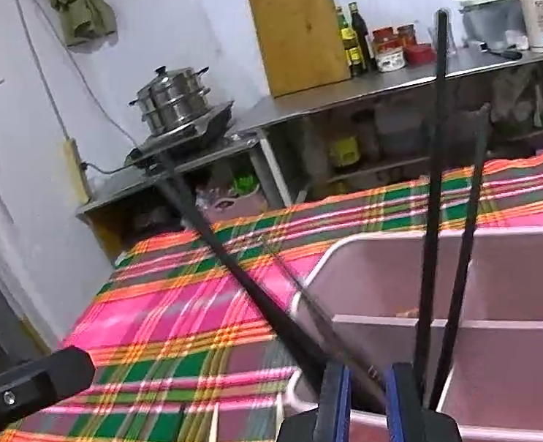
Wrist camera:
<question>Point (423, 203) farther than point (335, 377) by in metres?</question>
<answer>about 0.444 m</answer>
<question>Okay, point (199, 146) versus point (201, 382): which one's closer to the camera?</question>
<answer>point (201, 382)</answer>
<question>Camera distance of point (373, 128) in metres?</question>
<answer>about 1.583 m</answer>
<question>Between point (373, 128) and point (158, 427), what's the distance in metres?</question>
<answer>about 1.396 m</answer>
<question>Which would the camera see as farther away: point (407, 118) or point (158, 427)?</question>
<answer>point (407, 118)</answer>
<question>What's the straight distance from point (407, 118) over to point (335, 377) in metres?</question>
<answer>about 1.549 m</answer>
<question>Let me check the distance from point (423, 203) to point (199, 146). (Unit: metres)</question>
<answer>about 0.982 m</answer>
